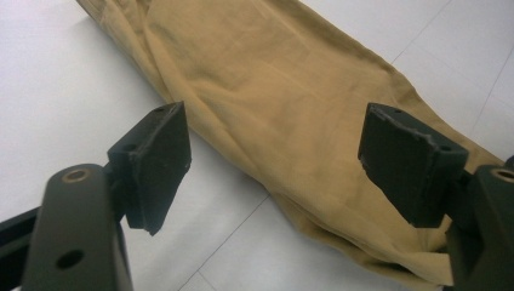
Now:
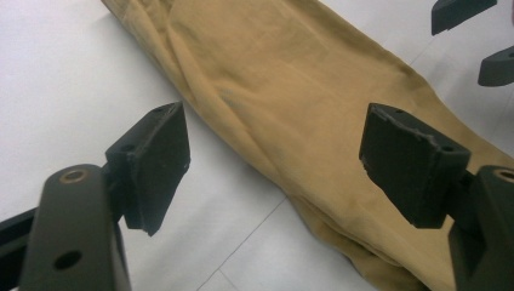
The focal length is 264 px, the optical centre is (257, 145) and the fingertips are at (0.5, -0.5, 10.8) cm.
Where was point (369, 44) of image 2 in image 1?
[349, 43]
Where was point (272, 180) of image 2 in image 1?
[253, 177]
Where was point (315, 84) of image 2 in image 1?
[296, 83]
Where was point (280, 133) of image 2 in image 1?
[260, 133]
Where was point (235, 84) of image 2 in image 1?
[214, 84]
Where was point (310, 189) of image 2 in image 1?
[291, 186]
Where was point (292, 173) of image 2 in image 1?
[272, 171]
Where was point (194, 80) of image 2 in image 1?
[171, 81]
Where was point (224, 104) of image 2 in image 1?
[203, 104]
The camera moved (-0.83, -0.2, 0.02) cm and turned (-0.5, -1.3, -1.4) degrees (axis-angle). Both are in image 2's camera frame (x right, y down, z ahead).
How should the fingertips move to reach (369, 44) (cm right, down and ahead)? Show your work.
In image 1: (349, 43)
Lens distortion: small
With the camera's turn undone = (349, 43) rotated by (0.5, 1.3, 1.4) degrees = (359, 42)
Disparity in x = 359 - 369 = -10 px
Pixels from centre = 359 - 257 = 102 px
Depth = (focal length × move right - pixels from centre × move ahead) / disparity = (264 × (-0.83) - 102 × 0.02) / (-10) = (-219.12 - 2.04) / (-10) = -221.16 / (-10) = 22.1 cm
Right of the camera ≈ 9.5 cm
Down from the camera ≈ -8.6 cm
Offset = (right, down, depth) - fingertips = (9.5, -8.6, 22.1) - (0.5, -0.5, 10.8) = (9.0, -8.1, 11.3) cm
Between the fingers? no
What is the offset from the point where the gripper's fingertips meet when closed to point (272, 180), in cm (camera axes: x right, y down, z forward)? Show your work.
In image 1: (253, 177)
Lens distortion: small, but the parallax is too slight for a reliable depth
Estimated depth ≈ 16.0 cm
Right of the camera = (x - centre x) × depth / focal length = (272 - 257) × 16.0 / 264 = 0.9 cm
Down from the camera = (y - centre y) × depth / focal length = (180 - 145) × 16.0 / 264 = 2.1 cm
Offset = (right, down, depth) - fingertips = (0.9, 2.1, 16.0) - (0.5, -0.5, 10.8) = (0.4, 2.6, 5.2) cm
Between the fingers? no
